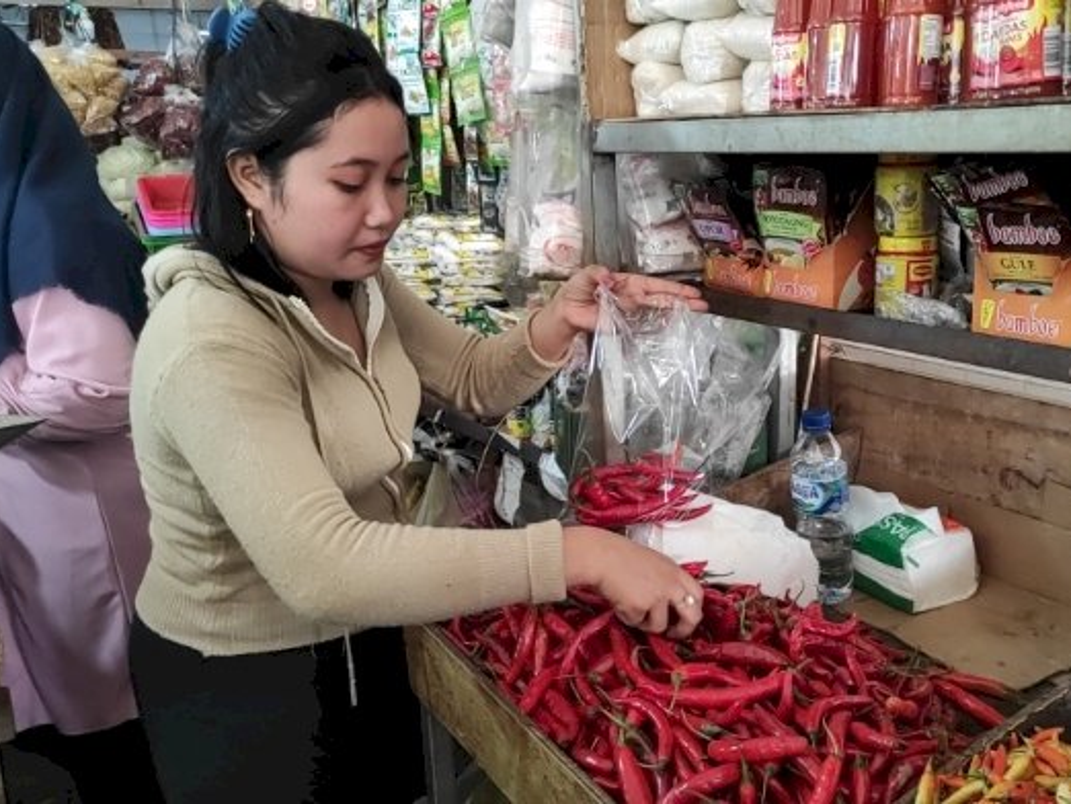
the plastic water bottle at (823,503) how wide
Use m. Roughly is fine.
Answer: 0.06 m
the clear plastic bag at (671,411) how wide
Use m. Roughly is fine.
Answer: 0.19 m
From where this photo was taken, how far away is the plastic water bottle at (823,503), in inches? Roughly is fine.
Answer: The depth is 54 in.
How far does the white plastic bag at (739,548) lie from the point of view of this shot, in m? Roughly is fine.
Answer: Depth: 1.27 m.
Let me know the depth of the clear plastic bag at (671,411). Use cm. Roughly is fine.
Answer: Around 138 cm.
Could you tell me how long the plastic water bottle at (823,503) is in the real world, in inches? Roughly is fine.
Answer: That's around 9 in.
